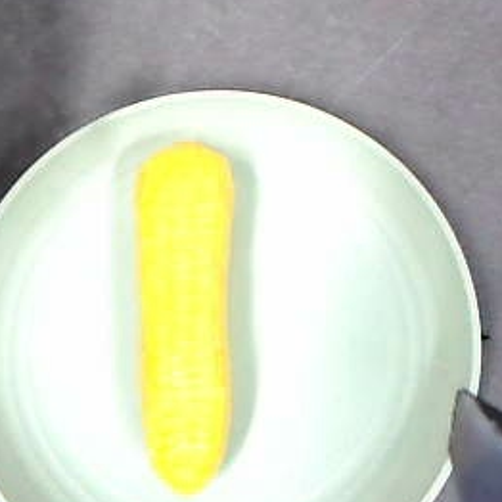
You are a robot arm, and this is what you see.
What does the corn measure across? Just about 34 mm.
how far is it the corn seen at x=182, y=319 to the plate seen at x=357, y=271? I'd say 81 mm.
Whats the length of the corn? Probably 134 mm.
